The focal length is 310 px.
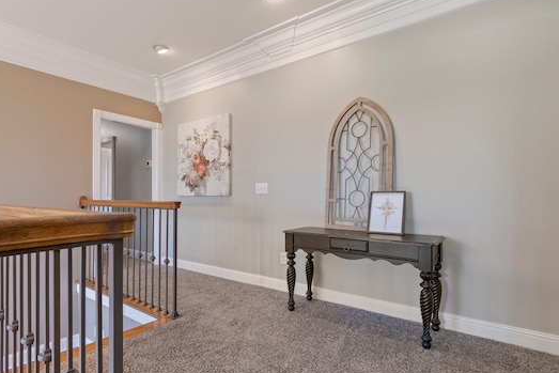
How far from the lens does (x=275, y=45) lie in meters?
3.12

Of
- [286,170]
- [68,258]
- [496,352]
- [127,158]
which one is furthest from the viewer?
[127,158]

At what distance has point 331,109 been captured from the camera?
9.32 feet

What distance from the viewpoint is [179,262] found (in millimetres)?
3990

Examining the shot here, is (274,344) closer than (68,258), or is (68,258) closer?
(68,258)

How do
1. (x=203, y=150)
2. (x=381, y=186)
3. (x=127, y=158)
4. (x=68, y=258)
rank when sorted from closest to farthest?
(x=68, y=258) < (x=381, y=186) < (x=203, y=150) < (x=127, y=158)

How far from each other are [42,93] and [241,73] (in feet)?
6.90

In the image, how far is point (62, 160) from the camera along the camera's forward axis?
3.35 metres

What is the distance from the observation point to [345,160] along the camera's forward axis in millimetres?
2753

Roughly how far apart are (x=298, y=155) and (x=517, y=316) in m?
2.03

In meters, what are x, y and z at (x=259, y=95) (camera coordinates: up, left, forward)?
(0.97, 0.22, 3.35)

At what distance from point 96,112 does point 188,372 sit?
319cm

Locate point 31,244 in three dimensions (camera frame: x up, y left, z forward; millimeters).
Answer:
(-116, 499, 604)

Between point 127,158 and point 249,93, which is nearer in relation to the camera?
point 249,93

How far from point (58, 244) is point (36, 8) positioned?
119 inches

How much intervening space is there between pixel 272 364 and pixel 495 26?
2624 millimetres

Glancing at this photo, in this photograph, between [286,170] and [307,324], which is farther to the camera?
[286,170]

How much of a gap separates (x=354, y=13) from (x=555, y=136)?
1700 millimetres

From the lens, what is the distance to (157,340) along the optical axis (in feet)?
6.69

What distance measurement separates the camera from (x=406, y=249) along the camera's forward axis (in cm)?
206

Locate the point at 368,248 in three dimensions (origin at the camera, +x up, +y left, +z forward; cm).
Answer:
(-44, -62, 220)

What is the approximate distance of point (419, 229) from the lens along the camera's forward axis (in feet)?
7.87

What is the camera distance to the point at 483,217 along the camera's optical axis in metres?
2.17
